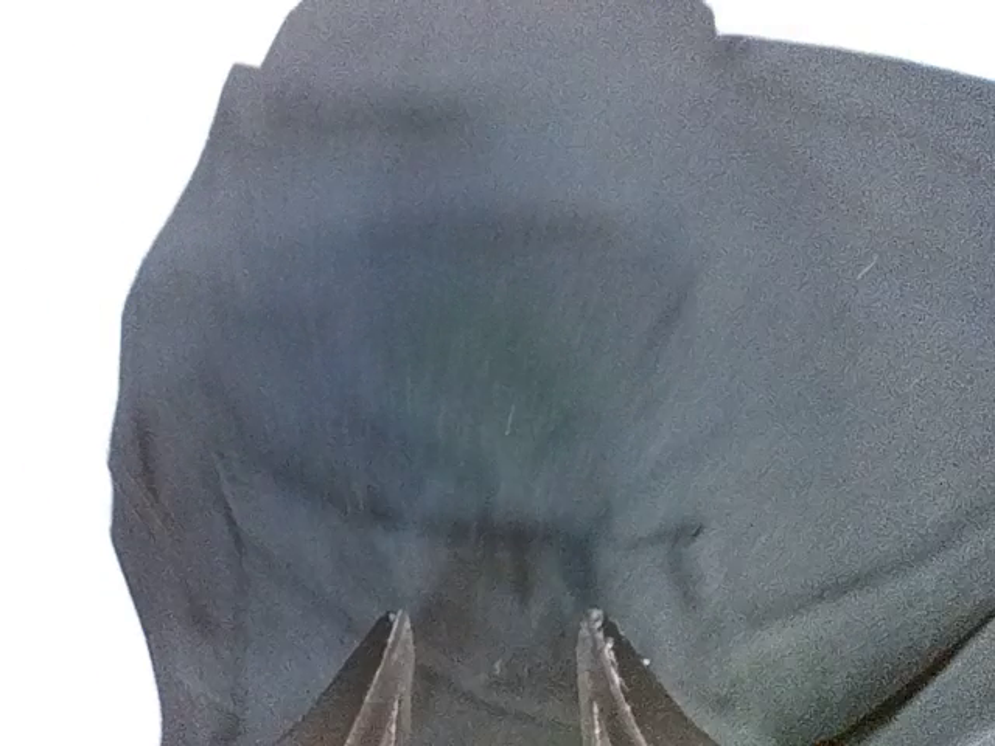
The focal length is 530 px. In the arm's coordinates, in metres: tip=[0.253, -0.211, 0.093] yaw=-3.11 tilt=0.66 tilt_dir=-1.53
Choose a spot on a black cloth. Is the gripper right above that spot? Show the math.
Black cloth: pixel (540, 311)
Where the gripper would land: (496, 572)
Gap right in the image ≈ 0.016 m
Gap up in the image ≈ 0.093 m
Image right, in the arm's axes = (cos(yaw), sin(yaw)) = (cos(-3.11), sin(-3.11)) = (-1.000, -0.032)
Image up, in the arm's axes = (-sin(yaw), cos(yaw)) = (0.032, -1.000)
Move = gap right × image right + gap up × image up = 0.016 × (-1.000, -0.032) + 0.093 × (0.032, -1.000) = (-0.013, -0.094) m
Goal = tip + move = (0.253, -0.211) + (-0.013, -0.094) = (0.240, -0.305) m
Distance to move = √((-0.013)² + (-0.094)²) = 0.095 m
Lined up (within 0.02 m)? 0.095 ≥ 0.02, so no
